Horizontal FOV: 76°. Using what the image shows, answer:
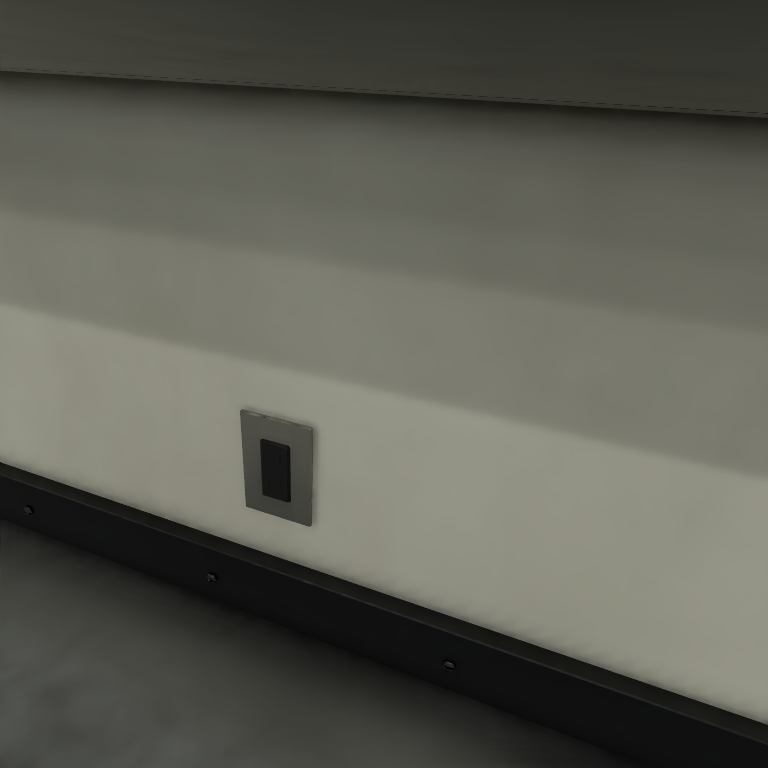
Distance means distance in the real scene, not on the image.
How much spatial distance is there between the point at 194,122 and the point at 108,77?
8.3cm

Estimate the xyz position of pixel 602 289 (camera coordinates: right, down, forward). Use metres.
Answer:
(0.150, -0.065, 0.336)

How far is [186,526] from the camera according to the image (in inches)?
23.37

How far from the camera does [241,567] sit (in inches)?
22.11

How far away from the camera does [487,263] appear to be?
13.95 inches

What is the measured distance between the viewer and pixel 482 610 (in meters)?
0.493

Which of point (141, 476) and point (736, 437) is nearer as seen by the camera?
point (736, 437)

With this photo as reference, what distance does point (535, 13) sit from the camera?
0.106 m

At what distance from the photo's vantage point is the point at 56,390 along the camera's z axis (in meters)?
0.574

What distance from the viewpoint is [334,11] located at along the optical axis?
119 mm

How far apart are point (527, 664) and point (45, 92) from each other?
678 millimetres

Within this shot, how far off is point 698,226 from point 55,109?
0.511 m

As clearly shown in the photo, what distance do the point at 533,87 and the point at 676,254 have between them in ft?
0.511

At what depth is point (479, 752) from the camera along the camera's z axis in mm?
478

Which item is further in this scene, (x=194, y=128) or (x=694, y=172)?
(x=194, y=128)

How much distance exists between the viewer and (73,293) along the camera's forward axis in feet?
1.645

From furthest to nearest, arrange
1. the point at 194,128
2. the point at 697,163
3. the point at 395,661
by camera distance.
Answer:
the point at 395,661, the point at 194,128, the point at 697,163

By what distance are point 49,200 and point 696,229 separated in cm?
54.1

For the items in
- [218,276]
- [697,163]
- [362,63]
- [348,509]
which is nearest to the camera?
[362,63]

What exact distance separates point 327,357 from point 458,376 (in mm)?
117

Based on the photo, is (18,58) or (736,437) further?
(736,437)

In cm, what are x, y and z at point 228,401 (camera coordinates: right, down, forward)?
(-15.6, 1.8, 49.2)

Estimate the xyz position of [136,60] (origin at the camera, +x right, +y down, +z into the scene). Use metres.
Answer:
(-0.131, -0.171, 0.258)
